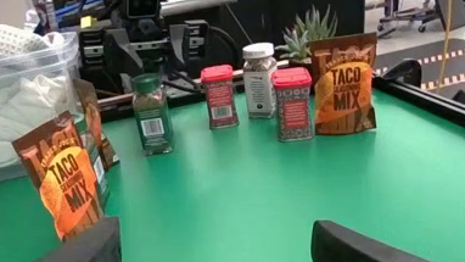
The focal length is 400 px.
With a barrier placed midway between the orange-brown packet at x=341, y=55 and the silver-lidded jar, which side of it in the image, right or left, would the arm reach to grab the silver-lidded jar? left
If you extend the line from the silver-lidded jar through the orange-brown packet at x=341, y=55 beyond the orange-brown packet at x=341, y=55, does it keep heading right or left horizontally? right
